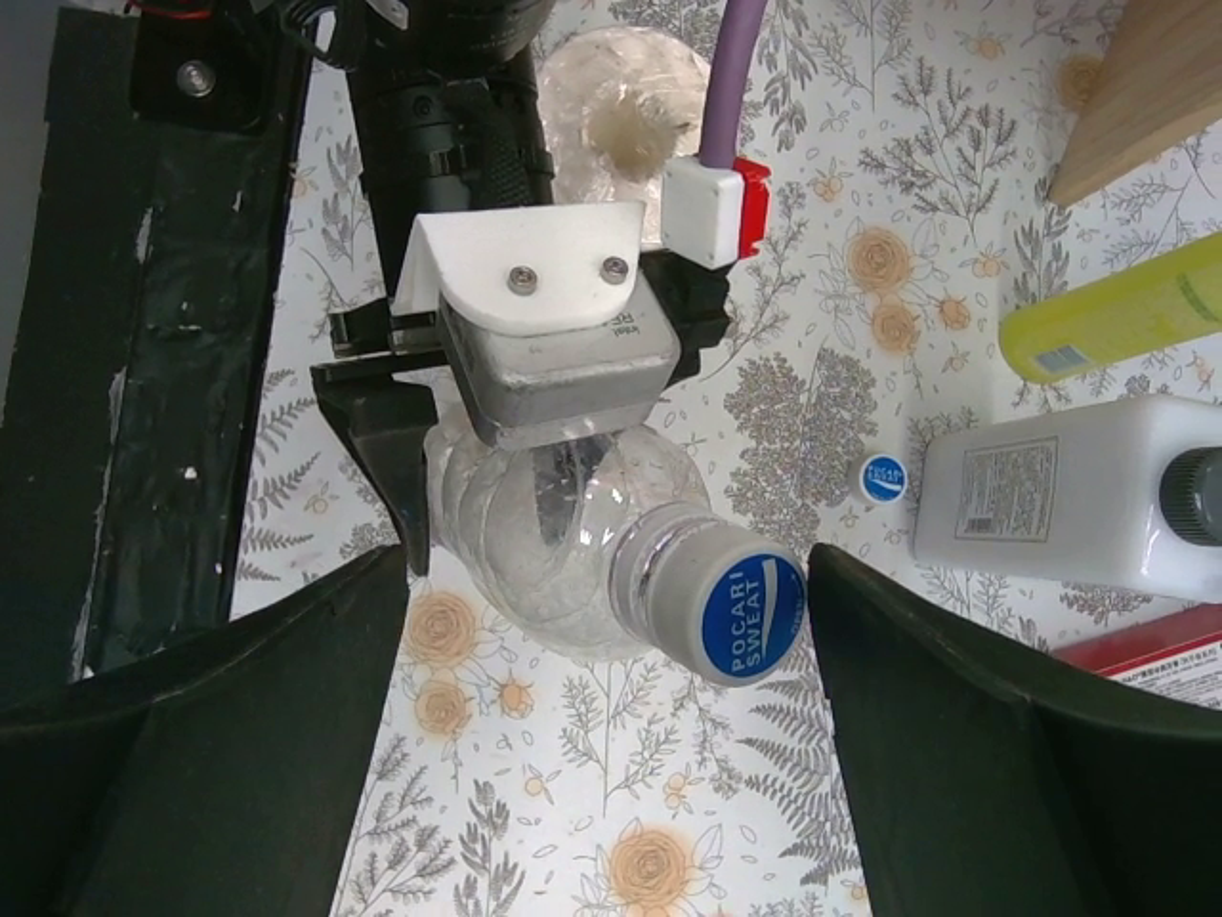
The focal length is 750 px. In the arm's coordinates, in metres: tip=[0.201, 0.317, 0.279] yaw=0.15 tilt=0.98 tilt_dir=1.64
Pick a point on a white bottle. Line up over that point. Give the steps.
White bottle: pixel (1070, 501)
Going straight down, the gripper lands at: (597, 561)
Gap right in the picture ≈ 0.208 m
Gap up in the picture ≈ 0.022 m
Picture right, in the arm's axes = (cos(yaw), sin(yaw)) = (cos(0.15), sin(0.15)) = (0.989, 0.149)
Picture up, in the arm's axes = (-sin(yaw), cos(yaw)) = (-0.149, 0.989)
Move = gap right × picture right + gap up × picture up = 0.208 × (0.989, 0.149) + 0.022 × (-0.149, 0.989) = (0.202, 0.053) m
New position = tip + move = (0.201, 0.317) + (0.202, 0.053) = (0.403, 0.370) m
Distance to move = √(0.202² + 0.053²) = 0.209 m
Lined up already (within 0.02 m)? 0.209 ≥ 0.02, so no
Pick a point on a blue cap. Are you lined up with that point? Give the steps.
Blue cap: pixel (749, 616)
Going straight down, the gripper lands at: (597, 561)
Gap right in the picture ≈ 0.027 m
Gap up in the picture ≈ -0.009 m
Picture right, in the arm's axes = (cos(yaw), sin(yaw)) = (cos(0.15), sin(0.15)) = (0.989, 0.149)
Picture up, in the arm's axes = (-sin(yaw), cos(yaw)) = (-0.149, 0.989)
Move = gap right × picture right + gap up × picture up = 0.027 × (0.989, 0.149) + (-0.009) × (-0.149, 0.989) = (0.028, -0.005) m
New position = tip + move = (0.201, 0.317) + (0.028, -0.005) = (0.229, 0.312) m
Distance to move = √(0.028² + (-0.005)²) = 0.028 m
Lined up (within 0.02 m)? 0.028 ≥ 0.02, so no
